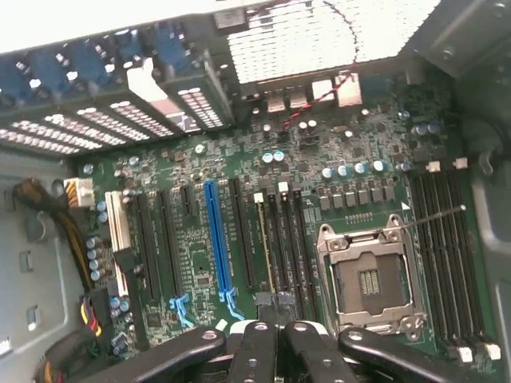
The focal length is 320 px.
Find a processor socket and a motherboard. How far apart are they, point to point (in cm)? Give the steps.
Processor socket: at (370, 278), depth ≈ 25.2 cm
Motherboard: at (304, 215), depth ≈ 25.9 cm
Gap across the image ≈ 7.3 cm
Depth gap = 25.9 − 25.2 = 0.7 cm
Distance = √(gap across the image² + depth gap²) = √(7.3² + 0.7²) = 7.3 cm
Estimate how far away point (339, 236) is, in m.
0.253
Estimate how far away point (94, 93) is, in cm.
16.1
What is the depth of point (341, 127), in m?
0.255
